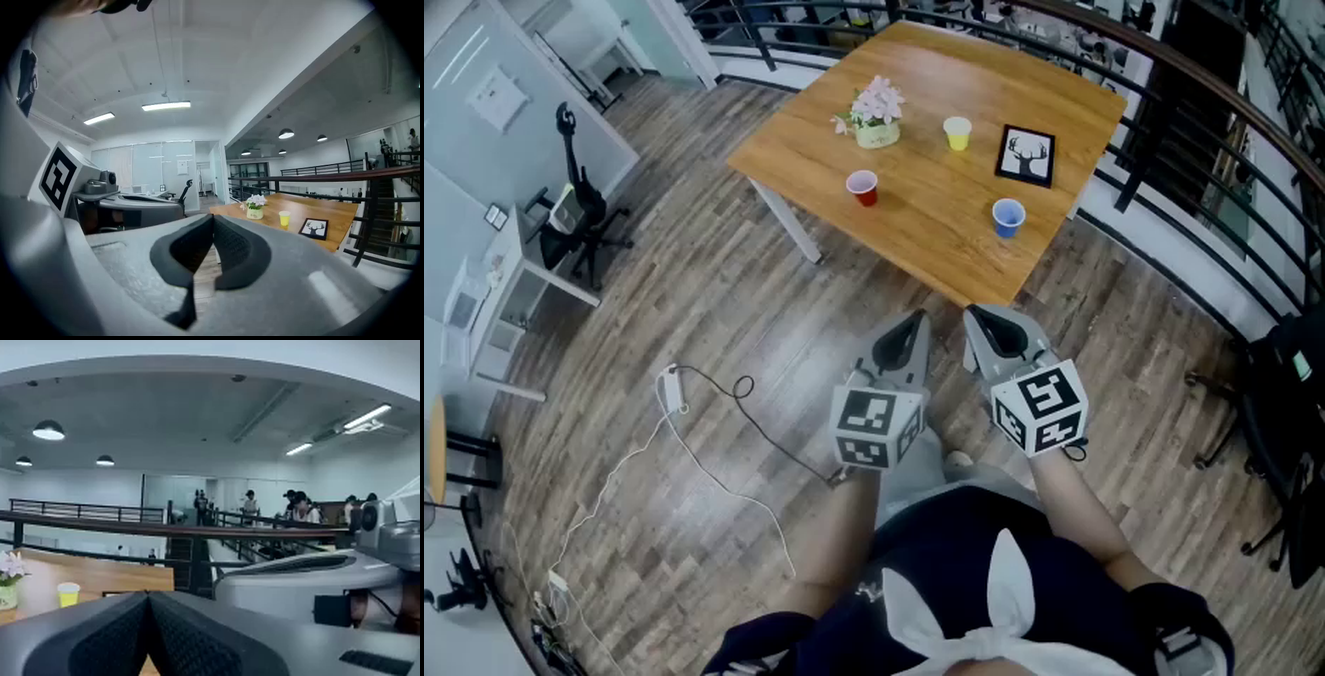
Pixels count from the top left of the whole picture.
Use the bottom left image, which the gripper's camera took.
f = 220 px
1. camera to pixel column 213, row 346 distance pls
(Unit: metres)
1.336 metres
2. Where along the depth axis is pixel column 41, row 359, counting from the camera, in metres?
1.105 metres
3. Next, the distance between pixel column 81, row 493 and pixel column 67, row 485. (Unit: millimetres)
527 millimetres
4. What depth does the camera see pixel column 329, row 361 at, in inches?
59.9 inches
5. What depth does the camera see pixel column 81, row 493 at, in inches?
216.3 inches
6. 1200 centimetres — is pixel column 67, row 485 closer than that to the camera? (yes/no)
yes
